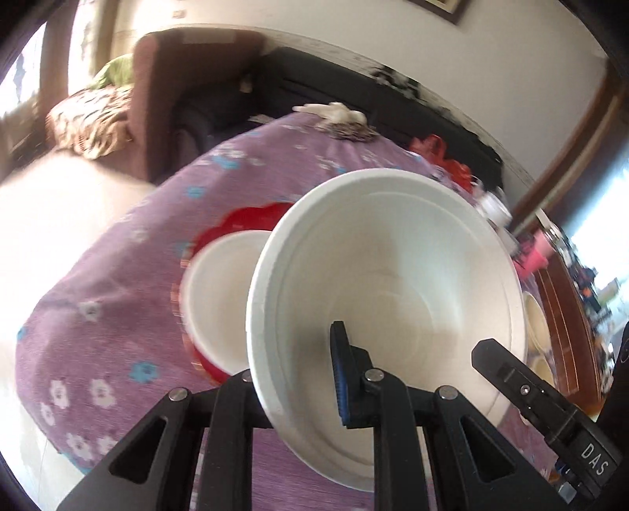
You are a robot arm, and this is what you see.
**Question:** The spot at [323, 199] — depth? No need to be exact.
**Answer:** 0.10 meters

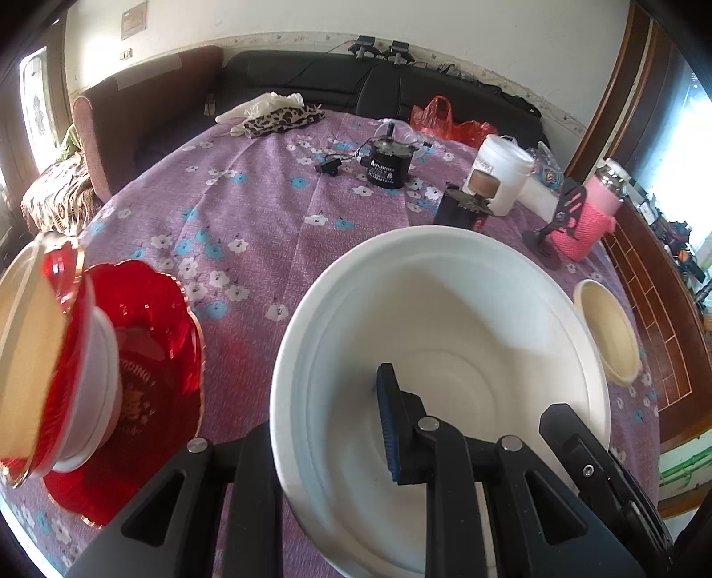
**Question:** The spot at [237, 118] — depth? No need to be exact.
**Answer:** 0.44 meters

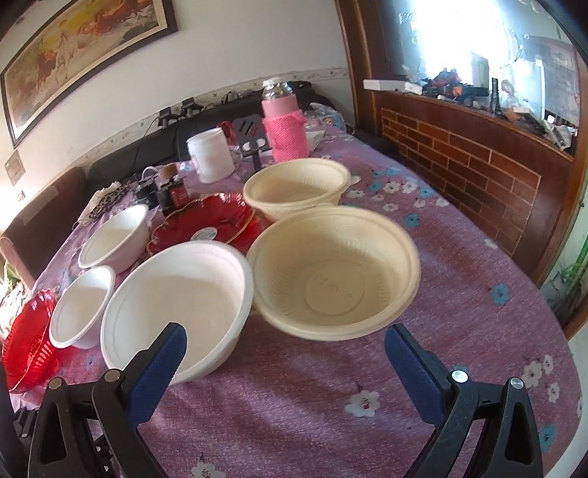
**Question:** The spot at [330, 444] — depth? No need to be exact.
**Answer:** 0.11 meters

